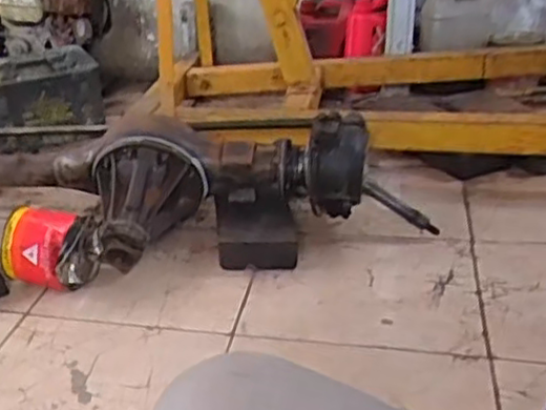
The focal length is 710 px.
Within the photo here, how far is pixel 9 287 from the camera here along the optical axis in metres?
1.38

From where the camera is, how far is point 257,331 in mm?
1255

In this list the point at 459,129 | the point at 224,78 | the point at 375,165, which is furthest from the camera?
the point at 224,78

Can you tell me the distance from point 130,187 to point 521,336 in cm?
76.7

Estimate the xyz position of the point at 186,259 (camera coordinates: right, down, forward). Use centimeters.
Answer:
(-18.8, 11.7, 153.1)

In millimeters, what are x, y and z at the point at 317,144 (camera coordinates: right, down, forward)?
(81, -119, 1492)

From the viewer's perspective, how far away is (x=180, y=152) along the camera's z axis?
1.51m

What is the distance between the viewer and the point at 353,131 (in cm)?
149.7

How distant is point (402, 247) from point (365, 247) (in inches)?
2.79

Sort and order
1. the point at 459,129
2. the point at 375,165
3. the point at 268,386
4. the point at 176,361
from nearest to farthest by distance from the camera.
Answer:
the point at 268,386 < the point at 176,361 < the point at 459,129 < the point at 375,165

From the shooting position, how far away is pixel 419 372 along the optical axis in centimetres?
115.5

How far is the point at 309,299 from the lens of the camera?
1.36m

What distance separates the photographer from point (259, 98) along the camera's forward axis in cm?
236.5

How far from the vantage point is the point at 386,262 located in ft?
4.84

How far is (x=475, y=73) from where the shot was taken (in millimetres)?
2212

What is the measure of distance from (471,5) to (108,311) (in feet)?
4.92

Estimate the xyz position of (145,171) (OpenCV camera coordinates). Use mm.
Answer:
(-270, -70, 1493)

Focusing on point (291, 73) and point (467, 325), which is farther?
point (291, 73)

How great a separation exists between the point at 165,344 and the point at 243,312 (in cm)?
16.0

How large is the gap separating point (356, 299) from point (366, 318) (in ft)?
0.24

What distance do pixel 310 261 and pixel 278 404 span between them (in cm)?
112.7

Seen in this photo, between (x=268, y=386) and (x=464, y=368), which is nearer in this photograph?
(x=268, y=386)

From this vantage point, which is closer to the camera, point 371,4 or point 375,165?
point 375,165
